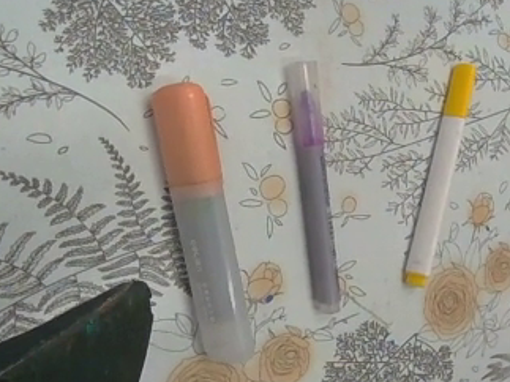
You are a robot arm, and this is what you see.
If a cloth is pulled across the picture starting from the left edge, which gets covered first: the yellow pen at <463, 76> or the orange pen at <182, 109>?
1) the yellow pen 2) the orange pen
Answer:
2
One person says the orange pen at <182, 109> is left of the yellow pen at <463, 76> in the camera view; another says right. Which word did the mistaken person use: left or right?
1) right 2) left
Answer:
1
